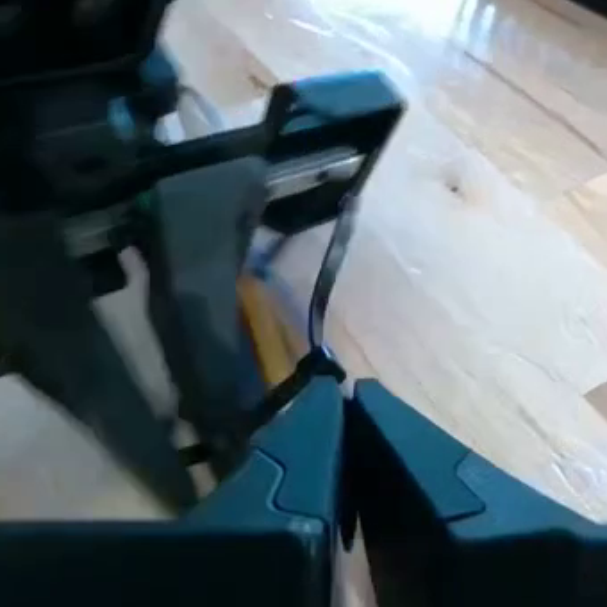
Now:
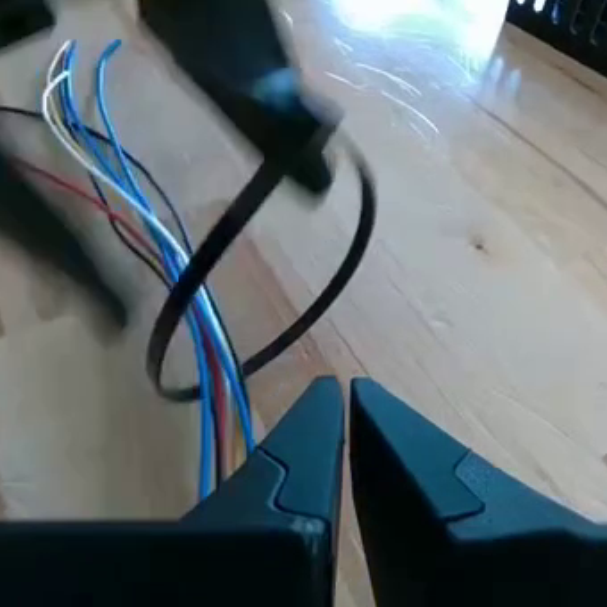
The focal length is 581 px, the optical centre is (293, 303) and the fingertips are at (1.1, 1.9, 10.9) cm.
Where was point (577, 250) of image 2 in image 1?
[556, 188]
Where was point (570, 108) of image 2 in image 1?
[548, 42]
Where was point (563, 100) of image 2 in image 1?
[540, 35]
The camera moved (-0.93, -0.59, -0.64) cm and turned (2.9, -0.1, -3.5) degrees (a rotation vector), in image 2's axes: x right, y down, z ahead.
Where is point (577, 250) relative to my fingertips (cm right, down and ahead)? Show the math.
Match in image 1: (556, 188)
Lens distortion: small
With the camera's turn undone = (556, 188) rotated by (-2.9, 0.1, 3.5) degrees = (561, 234)
Shift in x = 561 - 577 = -16 px
Pixels from centre = 561 - 293 = 268 px
Depth = (focal length · move right - pixels from centre · move ahead) / shift = (581 · (-0.93) - 268 · (-0.64)) / (-16) = (-540.33 - (-171.52)) / (-16) = -368.81 / (-16) = 23.1 cm
Right of the camera = (x - centre x) · depth / focal length = (577 - 293) · 23.1 / 581 = 11.3 cm
Down from the camera = (y - centre y) · depth / focal length = (250 - 303) · 23.1 / 581 = -2.1 cm
Offset = (right, down, depth) - fingertips = (11.3, -2.1, 23.1) - (1.1, 1.9, 10.9) = (10.2, -4.0, 12.2) cm
Between the fingers? no
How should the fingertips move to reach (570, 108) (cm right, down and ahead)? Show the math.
Match in image 1: (548, 42)
Lens distortion: small
With the camera's turn undone = (548, 42) rotated by (-2.9, 0.1, 3.5) degrees = (558, 92)
Shift in y = 92 - 108 = -16 px
Pixels from centre = 92 - 303 = -211 px
Depth = (focal length · move down - pixels from centre · move ahead) / shift = (581 · (-0.59) - (-211) · (-0.64)) / (-16) = (-342.79 - 135.04) / (-16) = -477.83 / (-16) = 29.9 cm
Right of the camera ≈ 14.4 cm
Down from the camera ≈ -10.1 cm
Offset = (right, down, depth) - fingertips = (14.4, -10.1, 29.9) - (1.1, 1.9, 10.9) = (13.3, -12.0, 19.0) cm
Between the fingers? no
